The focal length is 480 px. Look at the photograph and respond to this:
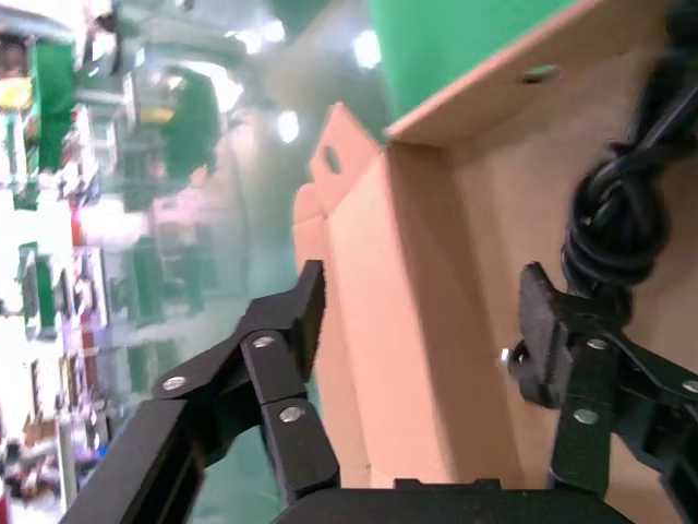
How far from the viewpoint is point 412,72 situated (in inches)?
13.32

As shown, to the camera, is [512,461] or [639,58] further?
[512,461]

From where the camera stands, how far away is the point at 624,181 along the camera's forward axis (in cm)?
18.3

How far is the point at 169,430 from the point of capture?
0.311 feet

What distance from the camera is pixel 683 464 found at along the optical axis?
92 millimetres

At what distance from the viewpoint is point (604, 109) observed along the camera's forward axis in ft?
0.71

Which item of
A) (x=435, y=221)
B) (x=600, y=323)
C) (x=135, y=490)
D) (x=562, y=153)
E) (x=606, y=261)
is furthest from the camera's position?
(x=435, y=221)

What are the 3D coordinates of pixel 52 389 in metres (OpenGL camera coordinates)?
(-2.294, -0.994, -3.900)

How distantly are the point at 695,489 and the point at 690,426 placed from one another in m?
0.01

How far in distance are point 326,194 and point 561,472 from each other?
0.35 metres

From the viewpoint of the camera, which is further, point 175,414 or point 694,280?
point 694,280

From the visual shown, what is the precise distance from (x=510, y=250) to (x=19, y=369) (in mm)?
4586

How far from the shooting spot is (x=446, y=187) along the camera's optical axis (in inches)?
11.97

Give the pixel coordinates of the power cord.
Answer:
[624, 207]

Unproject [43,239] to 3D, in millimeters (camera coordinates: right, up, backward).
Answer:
(-2431, 178, -4026)

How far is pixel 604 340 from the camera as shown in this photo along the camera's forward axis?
0.381ft

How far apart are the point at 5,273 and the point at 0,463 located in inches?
57.48

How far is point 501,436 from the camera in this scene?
0.933 feet
